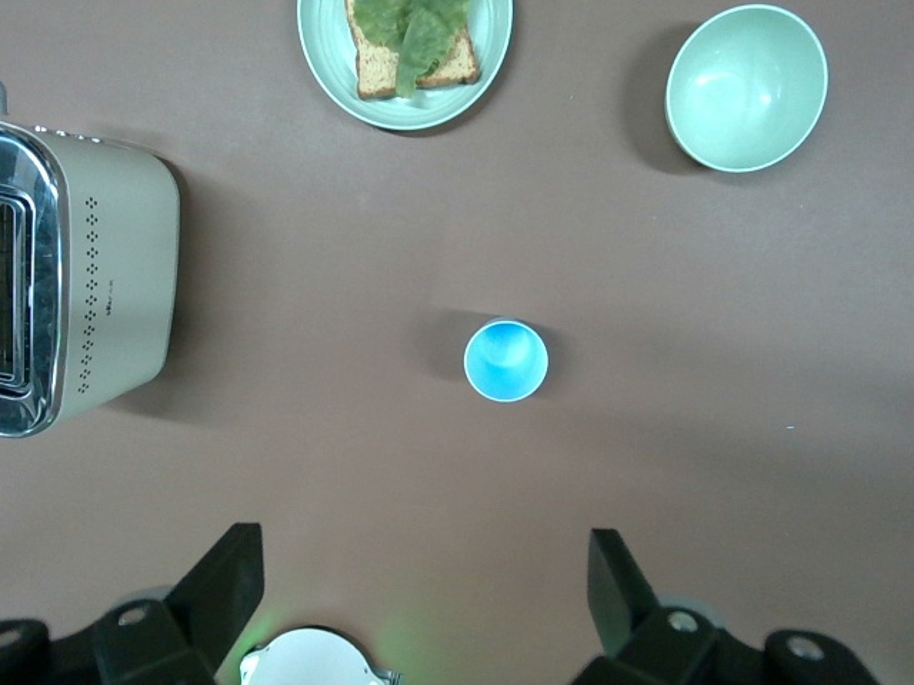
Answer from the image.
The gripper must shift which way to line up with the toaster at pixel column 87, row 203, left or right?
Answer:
left
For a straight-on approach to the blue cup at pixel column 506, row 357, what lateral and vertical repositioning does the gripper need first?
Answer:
right: 5.7 centimetres, up: 1.6 centimetres
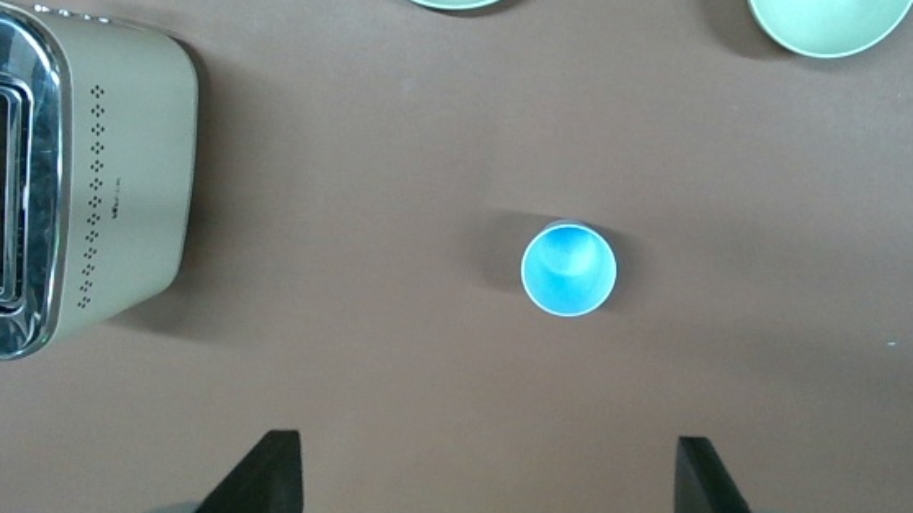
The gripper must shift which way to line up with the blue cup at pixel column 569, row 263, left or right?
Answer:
right
